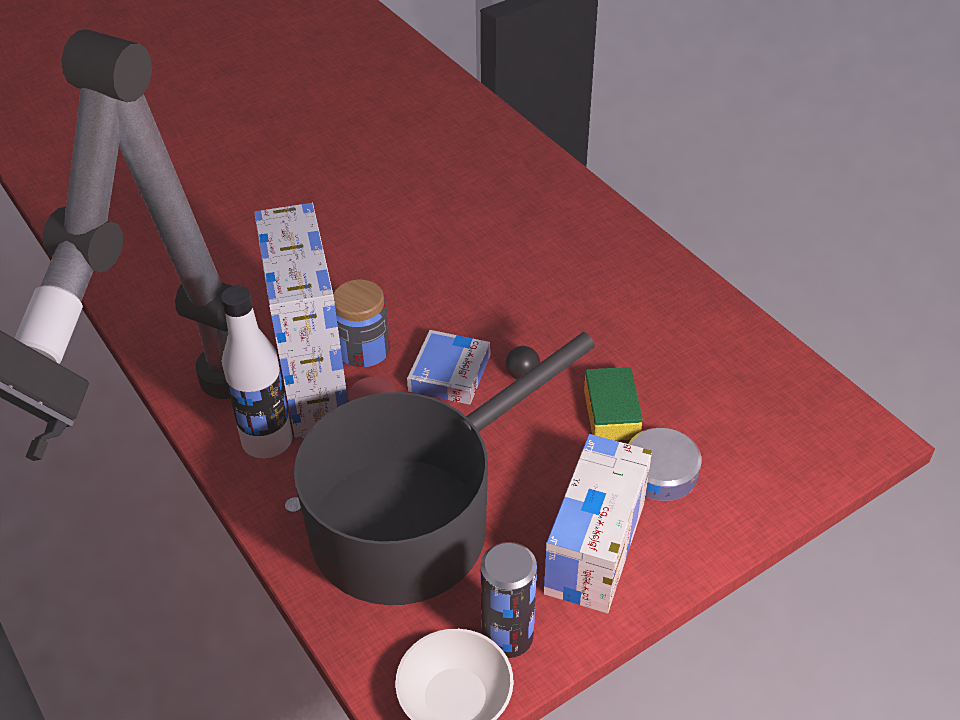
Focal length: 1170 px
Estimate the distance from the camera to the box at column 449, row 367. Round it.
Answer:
About 5 feet.
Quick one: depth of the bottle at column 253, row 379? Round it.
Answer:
About 4 feet.
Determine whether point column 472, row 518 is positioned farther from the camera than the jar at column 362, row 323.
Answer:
No.
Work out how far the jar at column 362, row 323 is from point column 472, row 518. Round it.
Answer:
About 1 foot.
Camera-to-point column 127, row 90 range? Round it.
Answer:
About 3 feet.
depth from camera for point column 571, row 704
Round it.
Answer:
About 7 feet.
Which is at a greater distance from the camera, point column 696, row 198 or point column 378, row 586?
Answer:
Point column 696, row 198.
